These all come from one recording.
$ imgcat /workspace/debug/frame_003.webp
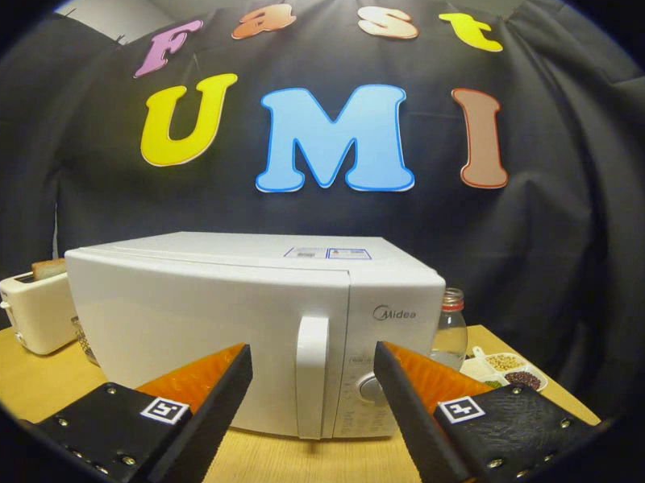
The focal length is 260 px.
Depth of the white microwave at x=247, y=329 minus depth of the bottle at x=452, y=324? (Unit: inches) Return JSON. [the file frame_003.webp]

{"result_in": -1.4}

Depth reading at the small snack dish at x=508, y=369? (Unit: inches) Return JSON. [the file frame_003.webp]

{"result_in": 12.2}

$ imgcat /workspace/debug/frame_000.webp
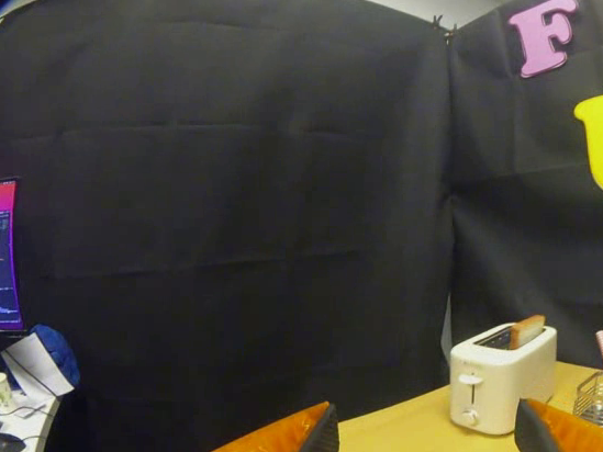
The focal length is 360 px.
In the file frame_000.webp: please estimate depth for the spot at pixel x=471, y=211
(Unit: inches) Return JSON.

{"result_in": 39.1}

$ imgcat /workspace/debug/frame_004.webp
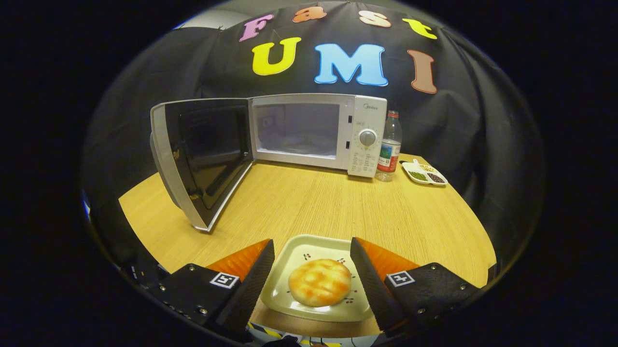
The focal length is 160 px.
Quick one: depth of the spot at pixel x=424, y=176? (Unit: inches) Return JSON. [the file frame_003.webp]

{"result_in": 20.6}

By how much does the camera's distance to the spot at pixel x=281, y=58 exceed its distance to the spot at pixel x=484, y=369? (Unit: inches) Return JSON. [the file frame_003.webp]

{"result_in": 8.4}

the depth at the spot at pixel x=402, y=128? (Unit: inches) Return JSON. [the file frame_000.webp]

{"result_in": 39.1}

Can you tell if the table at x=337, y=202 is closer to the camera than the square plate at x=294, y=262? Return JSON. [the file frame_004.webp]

{"result": false}

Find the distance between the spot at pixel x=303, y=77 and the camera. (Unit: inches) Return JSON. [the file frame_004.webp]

{"result_in": 24.6}

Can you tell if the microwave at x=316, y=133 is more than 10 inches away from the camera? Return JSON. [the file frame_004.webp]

{"result": true}

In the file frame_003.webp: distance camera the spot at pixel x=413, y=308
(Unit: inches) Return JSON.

{"result_in": 6.8}

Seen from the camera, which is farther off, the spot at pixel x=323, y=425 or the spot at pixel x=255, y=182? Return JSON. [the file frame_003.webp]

{"result": "spot at pixel x=255, y=182"}

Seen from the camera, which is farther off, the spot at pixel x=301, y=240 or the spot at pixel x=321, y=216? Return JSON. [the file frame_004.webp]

{"result": "spot at pixel x=321, y=216"}

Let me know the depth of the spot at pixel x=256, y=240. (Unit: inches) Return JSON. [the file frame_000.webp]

{"result_in": 33.0}

